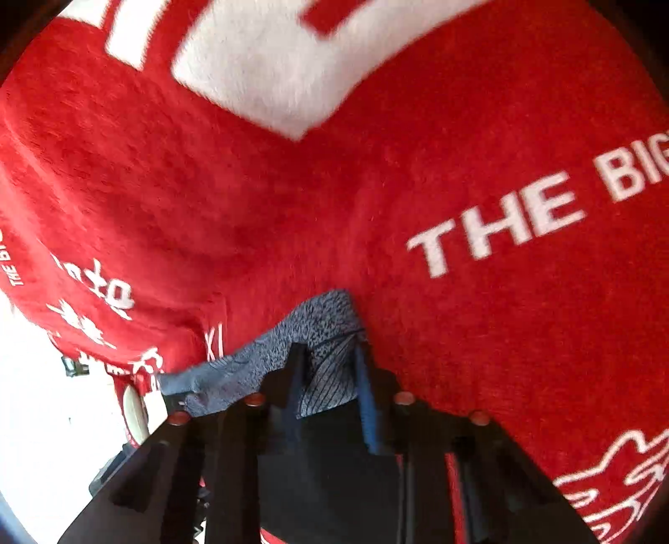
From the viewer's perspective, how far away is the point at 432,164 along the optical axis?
0.371 feet

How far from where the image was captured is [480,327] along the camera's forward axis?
9.7 centimetres

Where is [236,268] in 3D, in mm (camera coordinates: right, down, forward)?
(-87, -15, 229)

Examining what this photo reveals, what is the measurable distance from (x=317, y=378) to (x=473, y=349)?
7.5cm

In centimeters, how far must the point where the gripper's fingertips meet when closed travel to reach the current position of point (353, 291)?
3.9

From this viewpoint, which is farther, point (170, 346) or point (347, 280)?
point (170, 346)

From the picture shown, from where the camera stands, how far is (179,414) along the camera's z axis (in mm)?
67

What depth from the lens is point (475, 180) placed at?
0.100 meters

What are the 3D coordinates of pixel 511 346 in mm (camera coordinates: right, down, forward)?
(77, 26, 86)

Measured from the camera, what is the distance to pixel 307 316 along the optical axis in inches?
5.53

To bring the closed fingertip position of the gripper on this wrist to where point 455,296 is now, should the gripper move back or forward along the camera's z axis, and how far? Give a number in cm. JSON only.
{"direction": "back", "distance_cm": 2.3}

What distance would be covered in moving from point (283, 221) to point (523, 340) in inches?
6.39

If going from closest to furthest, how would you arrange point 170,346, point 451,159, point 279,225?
point 451,159 < point 279,225 < point 170,346

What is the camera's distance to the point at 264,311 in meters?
0.215

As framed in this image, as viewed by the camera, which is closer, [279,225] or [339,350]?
[339,350]

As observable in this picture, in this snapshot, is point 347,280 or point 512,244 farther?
point 347,280

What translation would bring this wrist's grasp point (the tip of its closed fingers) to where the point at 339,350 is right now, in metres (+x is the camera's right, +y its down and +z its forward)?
(0.004, -0.004, -0.004)

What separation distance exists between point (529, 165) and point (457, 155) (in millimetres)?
38

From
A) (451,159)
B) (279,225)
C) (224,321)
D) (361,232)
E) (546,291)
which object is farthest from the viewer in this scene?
(224,321)

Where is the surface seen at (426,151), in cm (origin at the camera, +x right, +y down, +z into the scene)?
(5.0, -6.8, 11.2)

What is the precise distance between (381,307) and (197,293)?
225mm

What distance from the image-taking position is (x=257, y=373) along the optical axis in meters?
0.183

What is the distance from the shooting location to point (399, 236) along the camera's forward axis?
5.07 inches

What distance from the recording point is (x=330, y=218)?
158 mm

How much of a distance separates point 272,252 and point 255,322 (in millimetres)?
68

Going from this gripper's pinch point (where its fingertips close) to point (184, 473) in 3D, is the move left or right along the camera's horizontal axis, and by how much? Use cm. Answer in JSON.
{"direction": "left", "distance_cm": 4.1}
